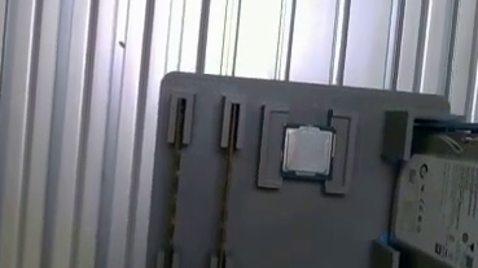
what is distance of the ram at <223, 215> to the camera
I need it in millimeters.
361 mm.
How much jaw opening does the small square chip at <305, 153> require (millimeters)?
About 33 mm across.
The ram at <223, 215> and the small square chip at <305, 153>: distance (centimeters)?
The distance is about 7.1 cm.
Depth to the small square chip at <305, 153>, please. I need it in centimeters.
I'd say 35.1 cm.
